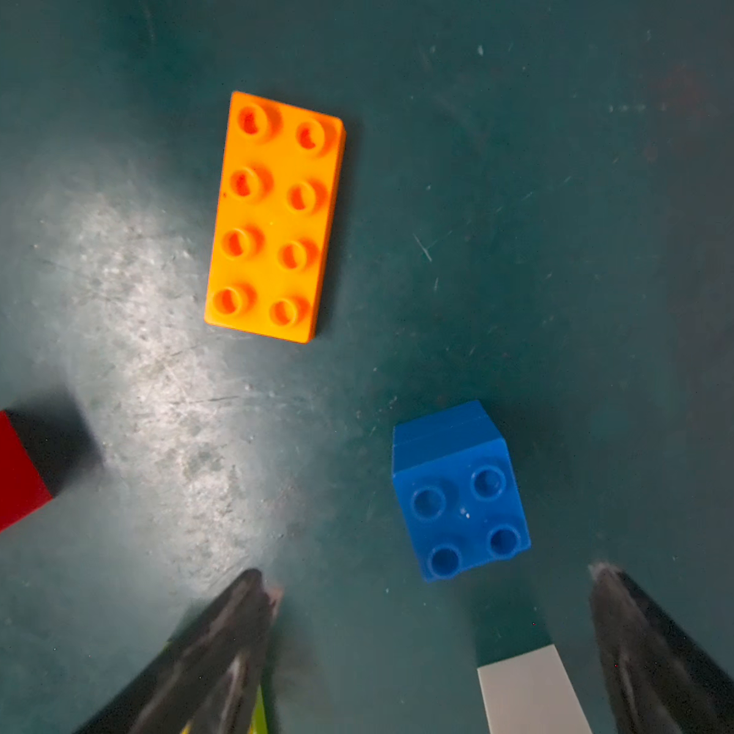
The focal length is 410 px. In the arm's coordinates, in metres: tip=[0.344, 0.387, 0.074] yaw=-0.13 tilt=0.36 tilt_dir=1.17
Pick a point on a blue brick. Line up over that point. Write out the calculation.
Blue brick: at (455, 482)
Going straight down, the gripper lands at: (427, 556)
Error right in the picture ≈ 0.008 m
Error up in the picture ≈ 0.018 m
Picture right, in the arm's axes = (cos(yaw), sin(yaw)) = (cos(-0.13), sin(-0.13)) = (0.992, -0.130)
Picture up, in the arm's axes = (-sin(yaw), cos(yaw)) = (0.130, 0.992)
Move = error right × picture right + error up × picture up = 0.008 × (0.992, -0.130) + 0.018 × (0.130, 0.992) = (0.010, 0.017) m
New position = tip + move = (0.344, 0.387) + (0.010, 0.017) = (0.354, 0.404) m
Length of the move = √(0.010² + 0.017²) = 0.01972 m
Lined up before moving (within 0.02 m)? 0.01972 < 0.02, so yes
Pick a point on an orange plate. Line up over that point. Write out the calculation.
Orange plate: at (284, 144)
Going straight down, the gripper lands at: (427, 556)
Error right in the picture ≈ -0.041 m
Error up in the picture ≈ 0.109 m
Picture right, in the arm's axes = (cos(yaw), sin(yaw)) = (cos(-0.13), sin(-0.13)) = (0.992, -0.130)
Picture up, in the arm's axes = (-sin(yaw), cos(yaw)) = (0.130, 0.992)
Move = error right × picture right + error up × picture up = -0.041 × (0.992, -0.130) + 0.109 × (0.130, 0.992) = (-0.027, 0.113) m
New position = tip + move = (0.344, 0.387) + (-0.027, 0.113) = (0.317, 0.500) m
Length of the move = √((-0.027)² + 0.113²) = 0.116 m
Lined up before moving (within 0.02 m)? 0.116 ≥ 0.02, so no
